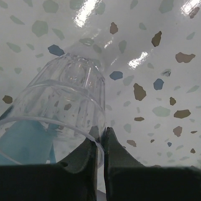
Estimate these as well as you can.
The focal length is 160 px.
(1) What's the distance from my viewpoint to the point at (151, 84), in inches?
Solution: 8 inches
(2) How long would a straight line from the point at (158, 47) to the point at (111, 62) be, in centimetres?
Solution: 5 centimetres
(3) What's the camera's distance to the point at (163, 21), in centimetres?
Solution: 15 centimetres
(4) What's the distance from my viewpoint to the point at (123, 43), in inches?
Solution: 7 inches
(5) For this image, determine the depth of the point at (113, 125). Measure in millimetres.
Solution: 247 millimetres
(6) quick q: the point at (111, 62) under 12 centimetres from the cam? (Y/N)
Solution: N
